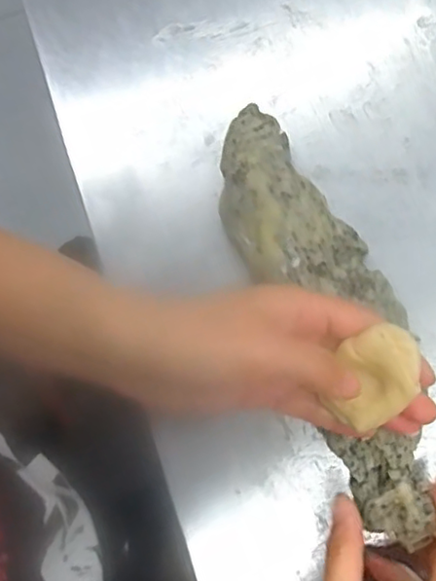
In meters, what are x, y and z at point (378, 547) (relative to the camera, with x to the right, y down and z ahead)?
(0.089, 0.141, 0.332)

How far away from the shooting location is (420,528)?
29.1 centimetres

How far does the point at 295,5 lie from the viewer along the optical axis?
0.394 metres

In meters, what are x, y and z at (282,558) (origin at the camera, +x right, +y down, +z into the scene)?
(0.037, 0.148, 0.344)

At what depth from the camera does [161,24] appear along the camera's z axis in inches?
15.85

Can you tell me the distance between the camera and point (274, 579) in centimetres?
34.2

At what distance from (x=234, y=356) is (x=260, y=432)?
106 millimetres

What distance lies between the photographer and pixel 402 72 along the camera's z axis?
37.4 cm

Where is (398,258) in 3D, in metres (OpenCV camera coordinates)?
(0.108, -0.019, 0.355)

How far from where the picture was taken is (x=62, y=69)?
1.335 ft

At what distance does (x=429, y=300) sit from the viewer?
0.348 meters

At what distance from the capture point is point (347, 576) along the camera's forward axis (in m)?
0.280

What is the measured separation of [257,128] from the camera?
0.356 metres
